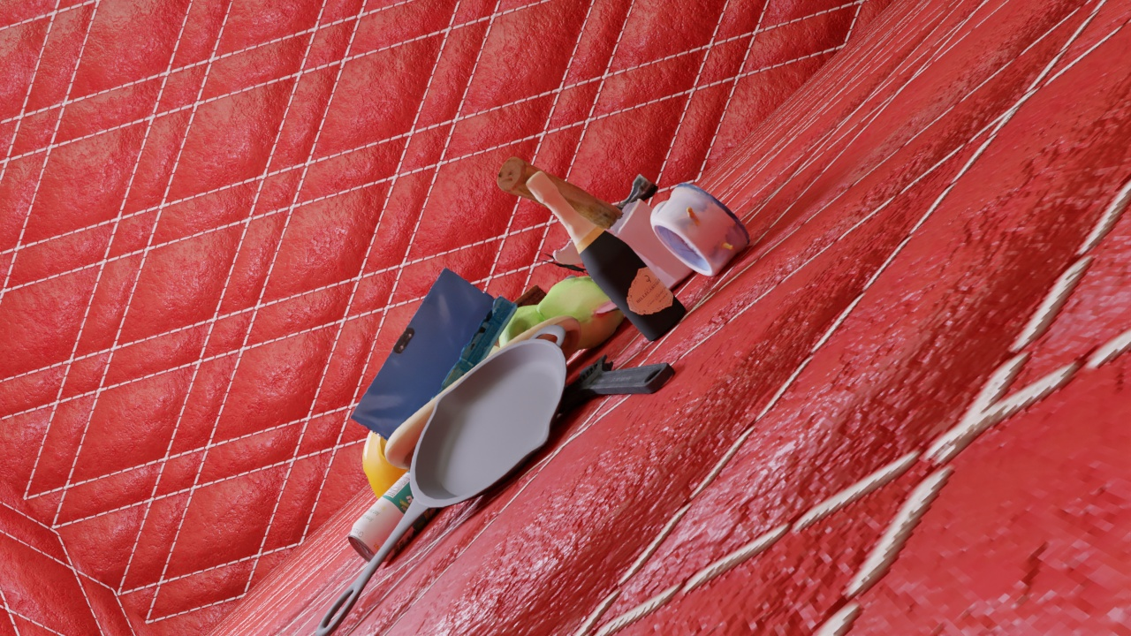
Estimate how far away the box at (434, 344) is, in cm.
99.1
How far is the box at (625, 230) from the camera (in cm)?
91.4
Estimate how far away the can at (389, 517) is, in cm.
88.3
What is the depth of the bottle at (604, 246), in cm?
73.8
